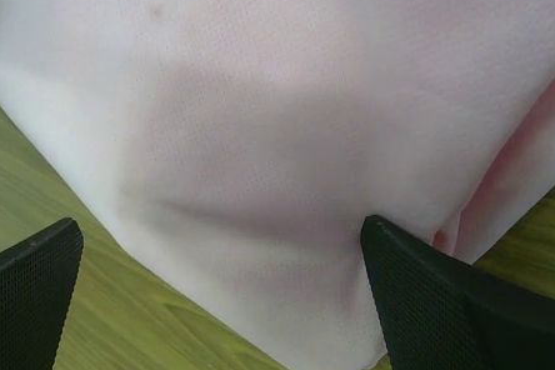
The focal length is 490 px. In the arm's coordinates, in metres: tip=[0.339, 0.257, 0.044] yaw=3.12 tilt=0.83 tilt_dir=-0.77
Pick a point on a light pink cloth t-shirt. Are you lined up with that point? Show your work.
Light pink cloth t-shirt: at (256, 55)
Where the gripper would land, going straight down: (234, 220)
Gap right in the image ≈ 0.006 m
Gap up in the image ≈ 0.051 m
Image right, in the arm's axes = (cos(yaw), sin(yaw)) = (cos(3.12), sin(3.12)) = (-1.000, 0.022)
Image up, in the arm's axes = (-sin(yaw), cos(yaw)) = (-0.022, -1.000)
Move = gap right · image right + gap up · image up = 0.006 · (-1.000, 0.022) + 0.051 · (-0.022, -1.000) = (-0.007, -0.051) m
New position = tip + move = (0.339, 0.257) + (-0.007, -0.051) = (0.332, 0.206) m
Distance to move = √((-0.007)² + (-0.051)²) = 0.051 m
Lined up (within 0.02 m)? 0.051 ≥ 0.02, so no
